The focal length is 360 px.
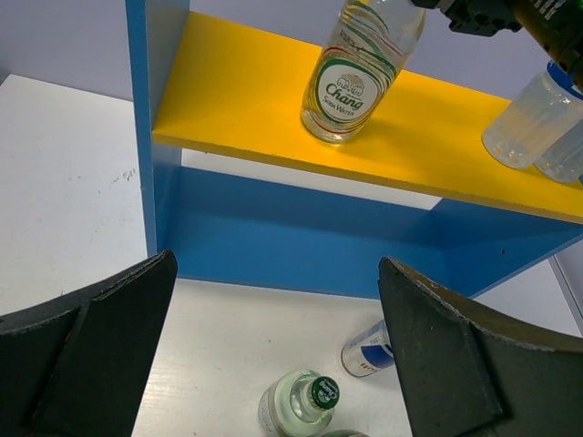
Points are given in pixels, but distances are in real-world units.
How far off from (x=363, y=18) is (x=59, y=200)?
49.6cm

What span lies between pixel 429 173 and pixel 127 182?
0.458 metres

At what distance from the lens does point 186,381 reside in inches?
17.41

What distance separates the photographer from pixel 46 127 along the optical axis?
1.940ft

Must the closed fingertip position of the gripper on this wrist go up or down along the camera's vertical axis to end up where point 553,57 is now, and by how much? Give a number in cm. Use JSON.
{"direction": "up", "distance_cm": 9.9}

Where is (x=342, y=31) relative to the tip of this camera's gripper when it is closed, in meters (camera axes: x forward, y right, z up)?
(0.115, 0.045, 0.159)

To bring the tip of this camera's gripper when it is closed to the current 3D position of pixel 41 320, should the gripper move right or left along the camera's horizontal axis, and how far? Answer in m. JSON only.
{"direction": "left", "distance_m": 0.049}

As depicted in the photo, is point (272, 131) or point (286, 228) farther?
point (286, 228)

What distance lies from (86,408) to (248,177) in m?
0.567

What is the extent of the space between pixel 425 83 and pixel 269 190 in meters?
0.305

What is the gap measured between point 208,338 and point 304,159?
0.292 metres

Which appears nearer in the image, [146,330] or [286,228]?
[146,330]

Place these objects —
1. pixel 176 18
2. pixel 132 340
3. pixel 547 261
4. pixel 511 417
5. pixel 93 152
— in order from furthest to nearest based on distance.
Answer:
pixel 547 261
pixel 93 152
pixel 176 18
pixel 132 340
pixel 511 417

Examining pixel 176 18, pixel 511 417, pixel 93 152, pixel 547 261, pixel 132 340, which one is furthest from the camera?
pixel 547 261

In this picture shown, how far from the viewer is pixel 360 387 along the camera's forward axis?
0.498 meters

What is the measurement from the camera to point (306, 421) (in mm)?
337

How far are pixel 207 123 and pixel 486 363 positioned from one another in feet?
0.954

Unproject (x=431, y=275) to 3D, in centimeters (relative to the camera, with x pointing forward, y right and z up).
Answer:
(63.3, 25.1, -9.7)

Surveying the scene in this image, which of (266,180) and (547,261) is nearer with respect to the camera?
(266,180)

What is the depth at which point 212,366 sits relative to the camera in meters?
0.460

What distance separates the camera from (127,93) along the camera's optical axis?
0.673 metres

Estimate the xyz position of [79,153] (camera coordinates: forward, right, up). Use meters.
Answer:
(0.581, -0.346, 0.111)

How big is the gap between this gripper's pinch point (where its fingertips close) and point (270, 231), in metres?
0.440

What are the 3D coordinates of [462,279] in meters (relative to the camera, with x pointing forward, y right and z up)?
(0.605, 0.294, -0.101)

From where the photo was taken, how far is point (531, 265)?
0.487 m

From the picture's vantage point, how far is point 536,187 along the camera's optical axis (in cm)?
40.1

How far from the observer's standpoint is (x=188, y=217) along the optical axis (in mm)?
559
